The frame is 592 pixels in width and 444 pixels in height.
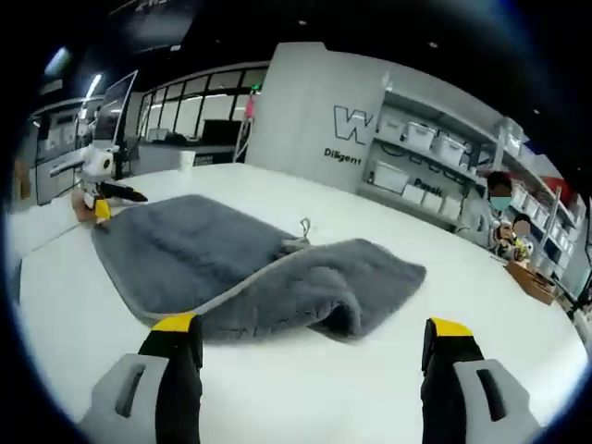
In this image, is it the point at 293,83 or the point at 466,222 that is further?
the point at 293,83

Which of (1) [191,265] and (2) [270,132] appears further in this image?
(2) [270,132]

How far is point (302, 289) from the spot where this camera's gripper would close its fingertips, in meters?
0.083

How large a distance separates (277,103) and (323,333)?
9.713ft

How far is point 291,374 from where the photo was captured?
0.471 feet

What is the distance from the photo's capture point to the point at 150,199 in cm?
38.4

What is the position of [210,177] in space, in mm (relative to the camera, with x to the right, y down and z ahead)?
(-382, -212, 684)

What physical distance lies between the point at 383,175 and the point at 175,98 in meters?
5.468

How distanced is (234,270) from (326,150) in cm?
261.7

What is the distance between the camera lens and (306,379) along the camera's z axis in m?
0.141

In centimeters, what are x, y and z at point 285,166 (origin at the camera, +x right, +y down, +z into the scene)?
(-32.2, -94.3, 273.2)

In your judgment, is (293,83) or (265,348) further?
(293,83)

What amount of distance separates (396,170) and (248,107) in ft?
6.998

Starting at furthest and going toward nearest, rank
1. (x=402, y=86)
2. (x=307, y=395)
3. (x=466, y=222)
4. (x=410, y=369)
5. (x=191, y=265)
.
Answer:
1. (x=402, y=86)
2. (x=466, y=222)
3. (x=191, y=265)
4. (x=410, y=369)
5. (x=307, y=395)

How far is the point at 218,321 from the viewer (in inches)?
6.33

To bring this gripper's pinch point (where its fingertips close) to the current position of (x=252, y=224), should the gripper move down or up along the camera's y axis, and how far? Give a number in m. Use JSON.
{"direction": "up", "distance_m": 0.069}

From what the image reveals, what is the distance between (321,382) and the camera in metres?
0.141

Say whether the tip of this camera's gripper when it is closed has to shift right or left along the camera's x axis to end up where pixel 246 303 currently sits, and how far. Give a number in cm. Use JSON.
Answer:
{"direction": "left", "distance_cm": 7.2}

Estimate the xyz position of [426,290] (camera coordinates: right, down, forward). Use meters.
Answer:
(0.232, 0.117, 0.318)

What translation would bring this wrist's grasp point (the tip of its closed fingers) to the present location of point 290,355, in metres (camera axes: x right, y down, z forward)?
(-0.027, 0.066, 0.035)

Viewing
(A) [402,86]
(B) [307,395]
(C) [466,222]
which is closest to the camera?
(B) [307,395]

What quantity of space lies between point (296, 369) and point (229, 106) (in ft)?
14.413

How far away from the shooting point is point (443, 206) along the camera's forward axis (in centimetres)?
195.9

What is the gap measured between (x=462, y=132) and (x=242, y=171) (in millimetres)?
2600

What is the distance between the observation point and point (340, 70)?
80.57 inches

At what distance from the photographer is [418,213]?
2.337m

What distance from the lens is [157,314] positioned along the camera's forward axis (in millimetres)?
140
